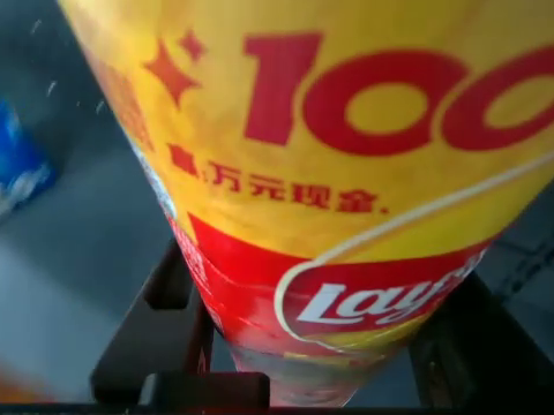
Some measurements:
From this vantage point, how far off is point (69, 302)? 330 mm
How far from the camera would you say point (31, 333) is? 312 mm
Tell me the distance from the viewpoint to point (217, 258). 61 mm
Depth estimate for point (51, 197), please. 413 mm
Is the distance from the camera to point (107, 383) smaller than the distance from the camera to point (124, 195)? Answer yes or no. Yes
